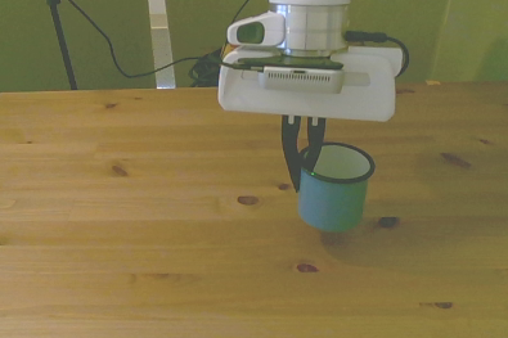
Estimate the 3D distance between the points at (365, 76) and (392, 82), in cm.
2.9
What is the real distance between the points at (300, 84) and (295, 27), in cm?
7.0
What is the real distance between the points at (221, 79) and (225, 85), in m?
0.009
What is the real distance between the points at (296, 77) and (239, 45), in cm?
7.3
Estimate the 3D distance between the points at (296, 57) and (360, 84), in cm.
7.6
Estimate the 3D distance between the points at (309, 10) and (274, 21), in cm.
3.9
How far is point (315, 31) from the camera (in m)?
0.522
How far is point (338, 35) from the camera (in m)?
0.533
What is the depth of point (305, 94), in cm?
56.8
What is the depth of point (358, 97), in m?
0.554
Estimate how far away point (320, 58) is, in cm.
54.5
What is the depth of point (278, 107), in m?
0.581
